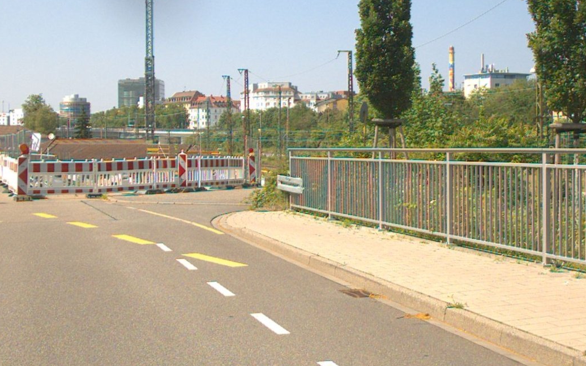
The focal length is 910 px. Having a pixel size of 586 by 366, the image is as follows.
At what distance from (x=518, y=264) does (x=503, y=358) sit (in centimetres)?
408

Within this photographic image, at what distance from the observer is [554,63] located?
13.3m

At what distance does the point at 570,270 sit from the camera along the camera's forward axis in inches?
398

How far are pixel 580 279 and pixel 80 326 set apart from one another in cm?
498

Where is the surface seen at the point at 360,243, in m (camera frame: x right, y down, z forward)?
(0.97, 0.82, 13.13)

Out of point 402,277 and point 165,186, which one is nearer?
point 402,277

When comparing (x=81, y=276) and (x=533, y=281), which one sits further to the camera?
(x=81, y=276)

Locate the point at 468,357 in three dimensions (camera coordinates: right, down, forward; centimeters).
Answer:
(129, 123, 677)

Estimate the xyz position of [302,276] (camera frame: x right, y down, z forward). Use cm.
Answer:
(12, 106, 1100)

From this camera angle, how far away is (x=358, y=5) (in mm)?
20079

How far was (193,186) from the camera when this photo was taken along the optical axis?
3054 cm

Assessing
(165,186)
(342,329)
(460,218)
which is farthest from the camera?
(165,186)

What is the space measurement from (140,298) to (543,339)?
435 centimetres

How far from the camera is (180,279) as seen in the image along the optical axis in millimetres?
10753

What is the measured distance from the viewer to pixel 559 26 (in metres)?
13.0

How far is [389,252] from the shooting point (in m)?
12.0

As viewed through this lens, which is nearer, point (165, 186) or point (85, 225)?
point (85, 225)

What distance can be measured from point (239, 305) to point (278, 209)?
1137cm

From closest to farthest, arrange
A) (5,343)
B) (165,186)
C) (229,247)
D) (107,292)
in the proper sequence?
(5,343)
(107,292)
(229,247)
(165,186)

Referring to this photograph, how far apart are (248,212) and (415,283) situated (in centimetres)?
1074

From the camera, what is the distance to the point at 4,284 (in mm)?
10458

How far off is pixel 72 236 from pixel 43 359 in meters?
9.21

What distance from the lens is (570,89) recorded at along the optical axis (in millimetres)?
13231
